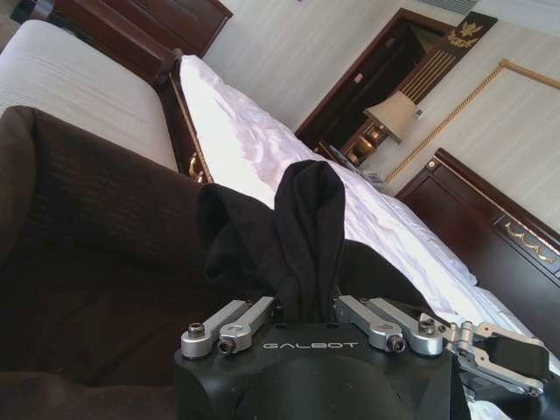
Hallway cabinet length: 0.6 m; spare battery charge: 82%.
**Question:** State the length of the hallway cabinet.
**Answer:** 0.6 m

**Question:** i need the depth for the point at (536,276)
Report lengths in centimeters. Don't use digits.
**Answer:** two hundred five centimetres

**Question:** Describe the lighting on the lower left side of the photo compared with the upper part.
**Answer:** Darker and more shadowed

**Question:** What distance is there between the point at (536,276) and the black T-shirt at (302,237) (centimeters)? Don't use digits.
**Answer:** two hundred forty-four centimetres

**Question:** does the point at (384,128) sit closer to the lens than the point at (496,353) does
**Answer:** no

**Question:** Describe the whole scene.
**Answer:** A robot gripper holds a black cloth next to a dark brown fabric container. Behind it is a bed with rumpled white bedding and a dark wooden headboard, with a lit-up view of a lamp, pale walls and a dark door frame. The room looks tilted because of the camera angle.

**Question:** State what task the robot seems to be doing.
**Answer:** It seems to be handling a piece of dark clothing or cloth beside a brown fabric container.

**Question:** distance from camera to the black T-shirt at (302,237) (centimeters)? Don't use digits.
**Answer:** eighteen centimetres

